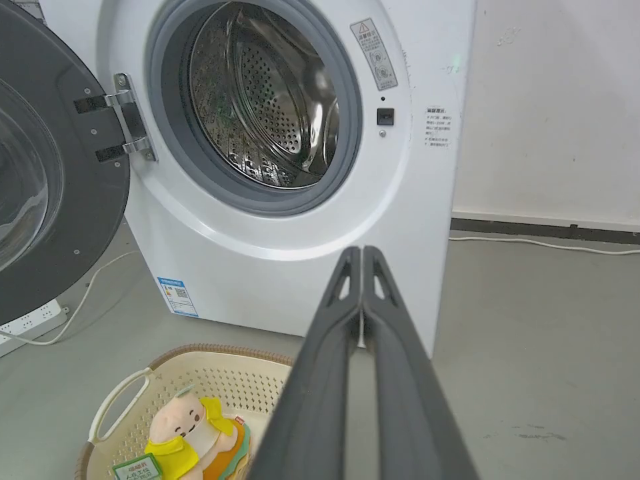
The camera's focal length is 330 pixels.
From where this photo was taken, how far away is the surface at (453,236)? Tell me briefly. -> That's 1005 millimeters.
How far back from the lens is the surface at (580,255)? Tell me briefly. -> The depth is 852 millimeters.
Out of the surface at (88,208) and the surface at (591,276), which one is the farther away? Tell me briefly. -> That would be the surface at (591,276).
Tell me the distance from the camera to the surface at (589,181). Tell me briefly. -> Maybe 810 millimeters.
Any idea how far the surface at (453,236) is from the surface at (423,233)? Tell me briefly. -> Close to 604 millimeters.
